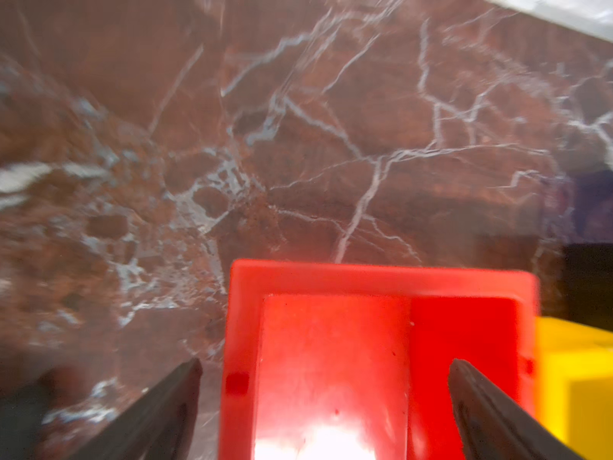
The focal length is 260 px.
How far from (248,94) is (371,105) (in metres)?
0.082

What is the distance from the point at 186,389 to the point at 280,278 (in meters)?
0.050

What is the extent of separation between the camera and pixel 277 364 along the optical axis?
155 millimetres

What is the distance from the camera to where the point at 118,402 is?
0.474ft

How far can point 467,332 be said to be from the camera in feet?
0.398

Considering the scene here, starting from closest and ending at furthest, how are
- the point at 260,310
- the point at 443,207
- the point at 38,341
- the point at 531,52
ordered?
the point at 260,310 < the point at 38,341 < the point at 443,207 < the point at 531,52

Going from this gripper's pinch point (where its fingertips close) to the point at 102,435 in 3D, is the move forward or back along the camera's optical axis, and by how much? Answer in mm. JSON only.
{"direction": "back", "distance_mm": 29}

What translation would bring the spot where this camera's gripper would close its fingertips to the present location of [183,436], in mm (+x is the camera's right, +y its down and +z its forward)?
(-47, 15, -6)

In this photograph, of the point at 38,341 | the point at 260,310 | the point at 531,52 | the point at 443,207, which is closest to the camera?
the point at 260,310

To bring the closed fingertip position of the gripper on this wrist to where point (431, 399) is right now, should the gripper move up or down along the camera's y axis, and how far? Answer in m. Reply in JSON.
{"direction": "down", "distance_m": 0.042}

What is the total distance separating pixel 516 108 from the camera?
7.75 inches

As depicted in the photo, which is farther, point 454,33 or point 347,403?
point 454,33

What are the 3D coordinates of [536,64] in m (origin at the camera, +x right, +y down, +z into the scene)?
(0.193, -0.130, 0.202)

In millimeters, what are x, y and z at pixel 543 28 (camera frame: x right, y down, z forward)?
(203, -161, 206)

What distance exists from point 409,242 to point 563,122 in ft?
0.578

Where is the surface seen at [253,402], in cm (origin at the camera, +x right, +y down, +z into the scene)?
(-1.6, 4.9, 8.1)

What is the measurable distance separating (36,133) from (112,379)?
0.420ft

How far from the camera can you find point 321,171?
0.552 feet

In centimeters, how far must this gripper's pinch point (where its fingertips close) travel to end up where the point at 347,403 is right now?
8.6

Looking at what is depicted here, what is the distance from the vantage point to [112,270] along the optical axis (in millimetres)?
147

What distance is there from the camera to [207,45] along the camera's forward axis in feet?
0.527

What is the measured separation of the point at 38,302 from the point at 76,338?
0.98 inches

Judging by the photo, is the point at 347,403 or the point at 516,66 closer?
the point at 347,403

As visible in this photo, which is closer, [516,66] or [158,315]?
[158,315]

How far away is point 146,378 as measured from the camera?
14.7 centimetres

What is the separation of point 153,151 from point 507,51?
0.271 metres

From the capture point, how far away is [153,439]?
0.076 meters
